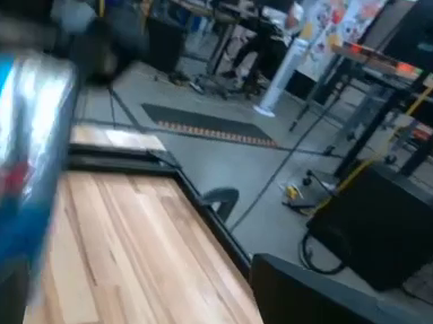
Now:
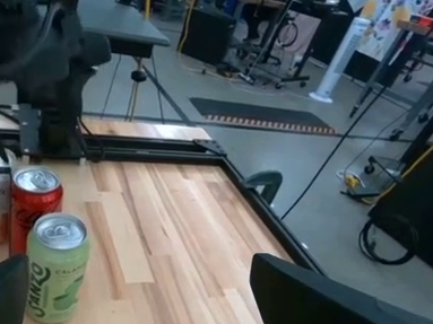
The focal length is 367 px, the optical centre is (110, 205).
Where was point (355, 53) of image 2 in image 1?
[295, 72]
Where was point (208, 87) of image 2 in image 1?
[160, 94]
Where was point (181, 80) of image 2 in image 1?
[133, 86]
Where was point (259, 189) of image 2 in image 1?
[215, 206]
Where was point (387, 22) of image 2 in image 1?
[321, 45]
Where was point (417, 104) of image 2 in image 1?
[347, 123]
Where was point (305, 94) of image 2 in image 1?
[250, 107]
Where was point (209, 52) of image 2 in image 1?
[162, 59]
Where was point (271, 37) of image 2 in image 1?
[221, 50]
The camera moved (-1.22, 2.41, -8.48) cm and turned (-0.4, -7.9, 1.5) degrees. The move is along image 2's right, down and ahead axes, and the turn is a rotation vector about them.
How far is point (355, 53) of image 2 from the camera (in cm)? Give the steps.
Match in image 1: (295, 72)
Lens distortion: small
With the camera's turn undone = (295, 72) rotated by (0.4, 7.9, -1.5) degrees = (360, 52)
Disparity in x = 360 - 355 = 5 px, too small to triangulate
Depth ≈ 482.6 cm
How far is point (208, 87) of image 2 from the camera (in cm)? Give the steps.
Match in image 1: (160, 94)
Lens distortion: small
With the camera's turn undone = (160, 94) rotated by (0.4, 7.9, -1.5) degrees = (210, 86)
Disparity in x = 210 - 208 = 2 px, too small to triangulate
Depth ≈ 394.9 cm
